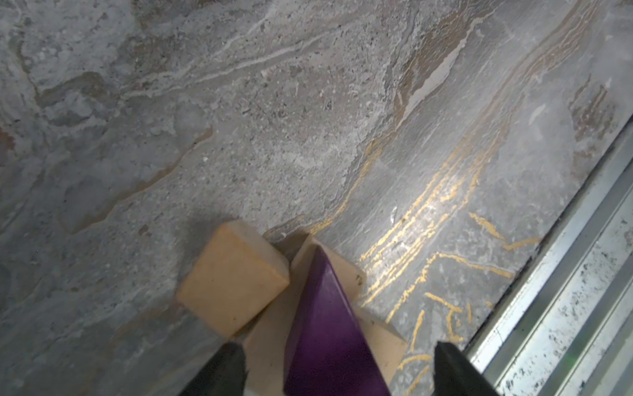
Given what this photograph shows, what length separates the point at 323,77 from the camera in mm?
142

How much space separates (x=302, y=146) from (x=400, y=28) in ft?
0.239

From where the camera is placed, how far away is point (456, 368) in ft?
0.269

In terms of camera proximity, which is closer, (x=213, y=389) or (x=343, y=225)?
(x=213, y=389)

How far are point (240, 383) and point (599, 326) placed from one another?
0.178m

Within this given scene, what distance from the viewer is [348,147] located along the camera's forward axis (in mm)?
143

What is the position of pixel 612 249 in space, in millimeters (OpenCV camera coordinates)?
(157, 26, 153)

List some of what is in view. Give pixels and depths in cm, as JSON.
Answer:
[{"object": "purple triangle", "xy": [331, 356], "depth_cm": 9.8}, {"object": "plain wood blocks", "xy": [235, 278], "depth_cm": 11.3}]

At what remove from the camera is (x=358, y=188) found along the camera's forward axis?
0.470 feet

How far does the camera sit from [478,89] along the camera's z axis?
0.487 ft

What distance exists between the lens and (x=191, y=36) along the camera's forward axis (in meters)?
0.138

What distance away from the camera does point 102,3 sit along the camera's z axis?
0.442 ft

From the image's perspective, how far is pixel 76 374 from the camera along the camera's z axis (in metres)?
0.134

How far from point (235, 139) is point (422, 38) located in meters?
0.101

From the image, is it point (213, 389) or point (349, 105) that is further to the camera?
point (349, 105)

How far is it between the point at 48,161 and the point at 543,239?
0.229m

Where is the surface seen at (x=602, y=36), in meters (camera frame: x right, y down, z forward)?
(0.158, -0.083, 0.155)
